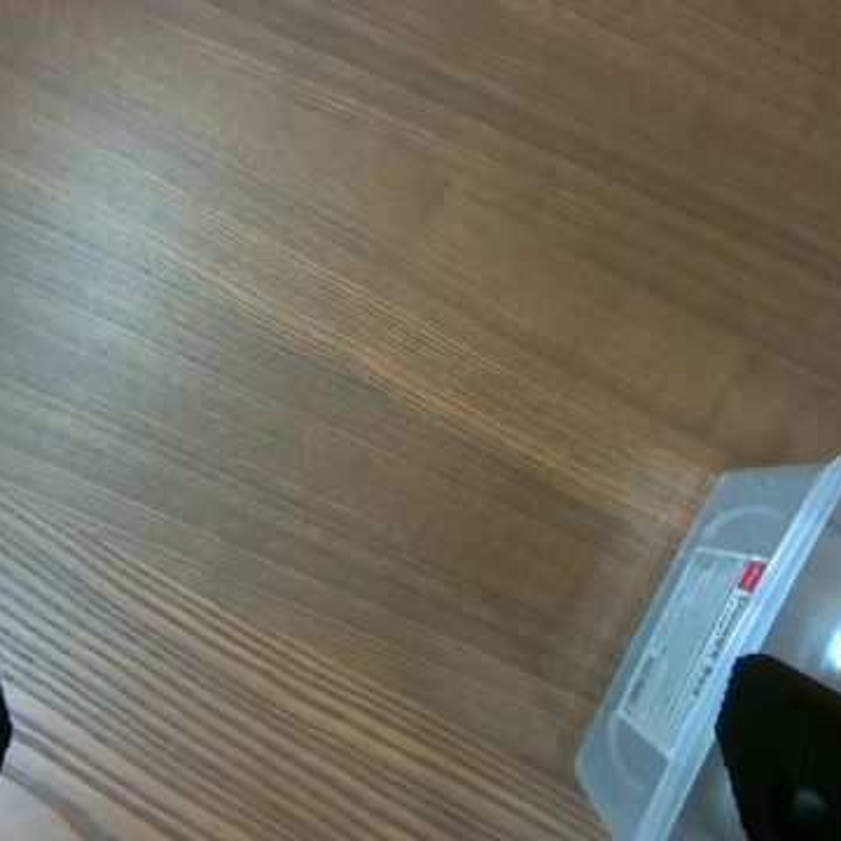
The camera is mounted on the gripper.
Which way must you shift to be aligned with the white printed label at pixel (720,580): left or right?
The white printed label? right.
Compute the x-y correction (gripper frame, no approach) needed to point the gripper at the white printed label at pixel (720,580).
Go 14.2 cm to the right and 12.0 cm down.
